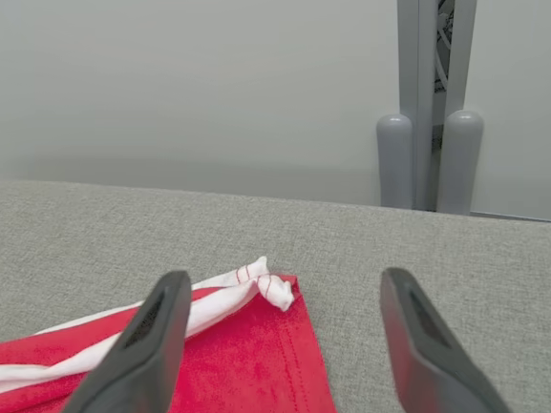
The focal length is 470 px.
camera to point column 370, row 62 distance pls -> Approx. 472 millimetres
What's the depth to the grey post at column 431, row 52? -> Approx. 451 millimetres
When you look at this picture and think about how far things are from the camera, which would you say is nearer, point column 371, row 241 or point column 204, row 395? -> Point column 204, row 395
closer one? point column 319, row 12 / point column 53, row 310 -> Point column 53, row 310
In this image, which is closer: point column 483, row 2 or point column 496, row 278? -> Point column 496, row 278
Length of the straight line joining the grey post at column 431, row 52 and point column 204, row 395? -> Approx. 383 millimetres
